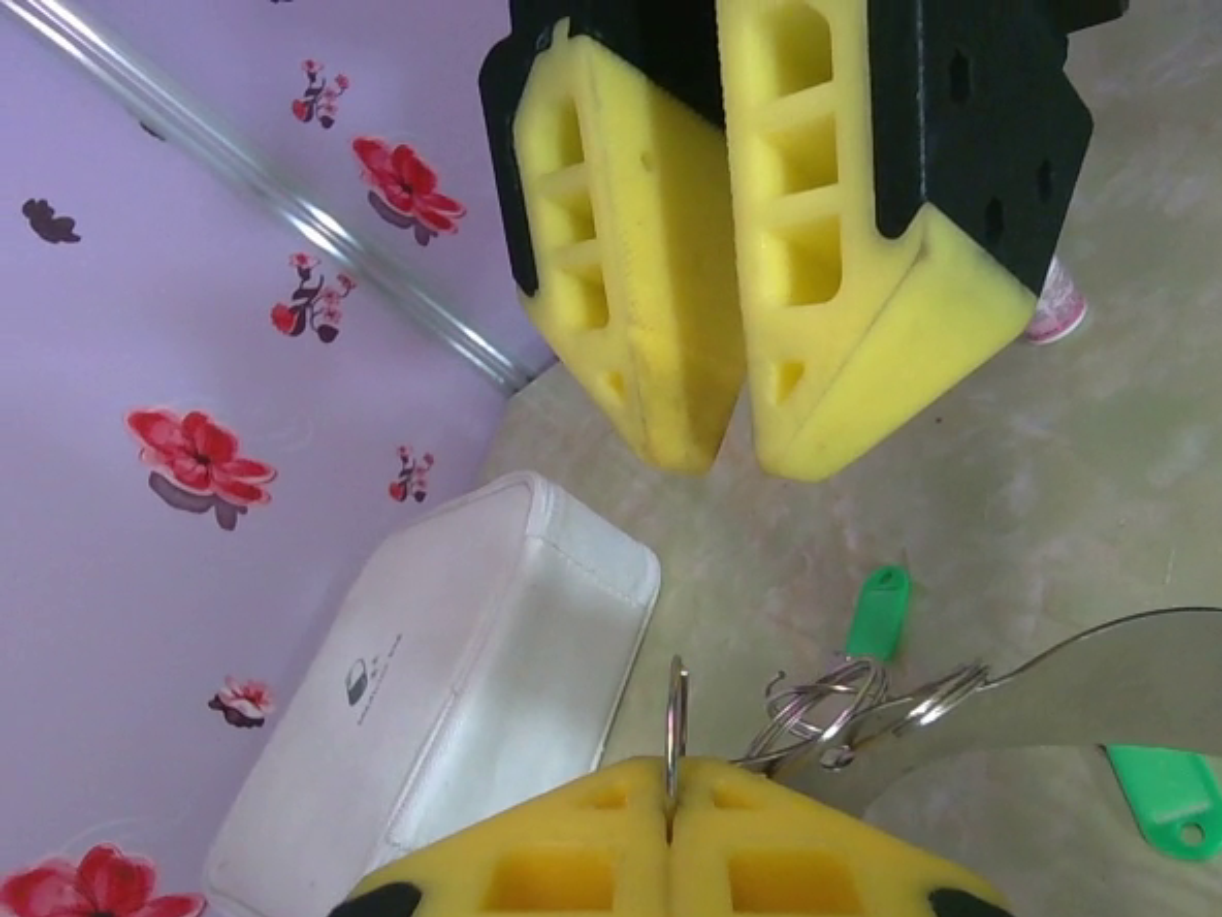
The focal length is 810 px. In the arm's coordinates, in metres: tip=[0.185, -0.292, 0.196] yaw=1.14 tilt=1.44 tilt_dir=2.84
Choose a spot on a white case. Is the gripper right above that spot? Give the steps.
White case: at (461, 690)
Where the gripper would land: below the picture
Error right in the picture ≈ -0.228 m
Error up in the picture ≈ 0.173 m
Picture right, in the arm's axes = (cos(yaw), sin(yaw)) = (cos(1.14), sin(1.14)) = (0.418, 0.909)
Picture up, in the arm's axes = (-sin(yaw), cos(yaw)) = (-0.909, 0.418)
Move = error right · picture right + error up · picture up = -0.228 · (0.418, 0.909) + 0.173 · (-0.909, 0.418) = (-0.253, -0.135) m
New position = tip + move = (0.185, -0.292) + (-0.253, -0.135) = (-0.068, -0.427) m
Length of the move = √((-0.253)² + (-0.135)²) = 0.287 m
Lined up (within 0.02 m)? 0.287 ≥ 0.02, so no
